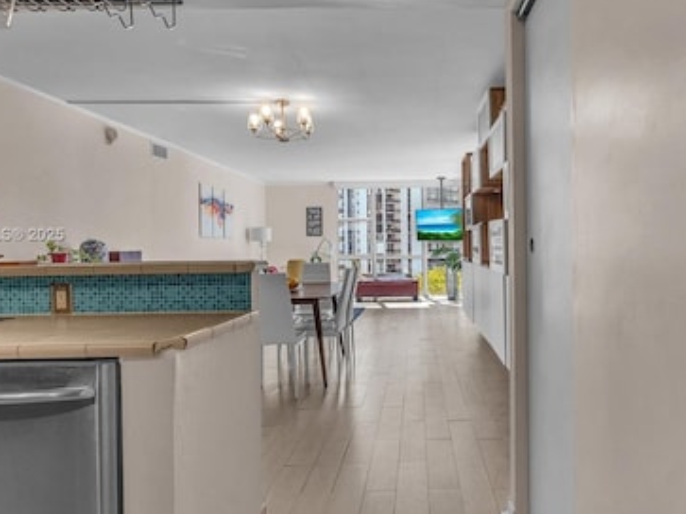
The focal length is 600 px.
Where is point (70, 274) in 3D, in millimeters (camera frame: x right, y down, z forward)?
(-993, 63, 2398)

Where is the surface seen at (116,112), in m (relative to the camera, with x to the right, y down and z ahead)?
(-2.27, -1.48, 6.45)

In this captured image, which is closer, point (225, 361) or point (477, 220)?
point (225, 361)

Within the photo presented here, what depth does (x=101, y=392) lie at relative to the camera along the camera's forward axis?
1683 mm

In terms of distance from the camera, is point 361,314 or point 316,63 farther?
point 361,314

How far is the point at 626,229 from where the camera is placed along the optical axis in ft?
3.51

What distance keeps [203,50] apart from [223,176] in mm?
6621

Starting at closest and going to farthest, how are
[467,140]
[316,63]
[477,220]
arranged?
[316,63]
[477,220]
[467,140]

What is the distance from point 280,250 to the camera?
13371mm

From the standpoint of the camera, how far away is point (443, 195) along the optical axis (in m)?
12.5

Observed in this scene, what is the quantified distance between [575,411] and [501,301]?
10.7 feet

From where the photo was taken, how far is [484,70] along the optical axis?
4.58 m

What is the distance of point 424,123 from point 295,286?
8.07ft

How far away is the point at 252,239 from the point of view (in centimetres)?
1214

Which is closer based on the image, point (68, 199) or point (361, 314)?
point (68, 199)

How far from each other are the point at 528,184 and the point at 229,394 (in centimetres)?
134

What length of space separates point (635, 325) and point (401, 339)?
20.1 feet

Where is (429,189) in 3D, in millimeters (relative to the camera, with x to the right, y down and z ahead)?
(1927, -1470, 12923)

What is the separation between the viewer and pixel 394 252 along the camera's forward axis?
13.5 metres

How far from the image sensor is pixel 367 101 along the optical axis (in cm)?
565

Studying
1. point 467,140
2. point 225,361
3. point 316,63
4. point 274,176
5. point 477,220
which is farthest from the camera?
point 274,176

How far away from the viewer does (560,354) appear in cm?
176

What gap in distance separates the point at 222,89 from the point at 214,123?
157 centimetres
